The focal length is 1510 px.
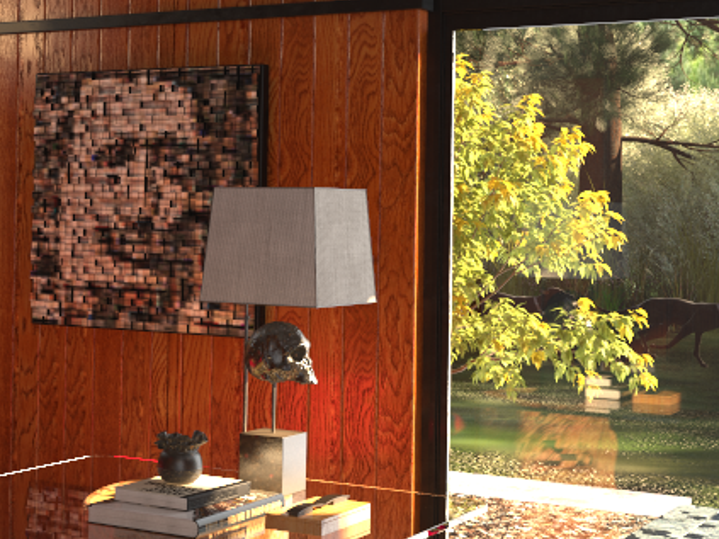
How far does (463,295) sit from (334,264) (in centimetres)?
114

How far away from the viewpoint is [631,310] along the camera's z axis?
439cm

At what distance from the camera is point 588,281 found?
14.6 ft

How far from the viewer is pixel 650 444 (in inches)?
172

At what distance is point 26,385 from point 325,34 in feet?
5.43

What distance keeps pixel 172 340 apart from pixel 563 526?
1.39 m

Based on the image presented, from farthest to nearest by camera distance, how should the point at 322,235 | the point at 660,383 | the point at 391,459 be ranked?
the point at 391,459 > the point at 660,383 > the point at 322,235

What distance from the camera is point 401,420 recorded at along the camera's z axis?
15.1 feet

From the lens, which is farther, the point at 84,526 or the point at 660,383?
the point at 660,383

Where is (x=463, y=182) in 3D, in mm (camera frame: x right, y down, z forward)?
(310, -263, 4595)

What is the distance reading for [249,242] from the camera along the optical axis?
3527mm

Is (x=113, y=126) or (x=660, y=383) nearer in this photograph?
(x=660, y=383)

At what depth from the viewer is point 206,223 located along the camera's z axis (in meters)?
4.84

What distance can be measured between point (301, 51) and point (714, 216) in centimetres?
136

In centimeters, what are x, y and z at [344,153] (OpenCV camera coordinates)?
(-5, -36, 468)

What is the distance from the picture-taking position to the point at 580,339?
4.45m

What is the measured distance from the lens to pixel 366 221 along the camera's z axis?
3695 millimetres

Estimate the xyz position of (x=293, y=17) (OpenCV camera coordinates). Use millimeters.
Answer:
(-209, -797, 4745)

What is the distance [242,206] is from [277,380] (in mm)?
425

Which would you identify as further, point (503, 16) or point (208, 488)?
point (503, 16)

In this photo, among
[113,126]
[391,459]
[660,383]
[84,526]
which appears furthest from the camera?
[113,126]

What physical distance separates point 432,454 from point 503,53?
4.03 ft

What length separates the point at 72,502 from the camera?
11.3 feet
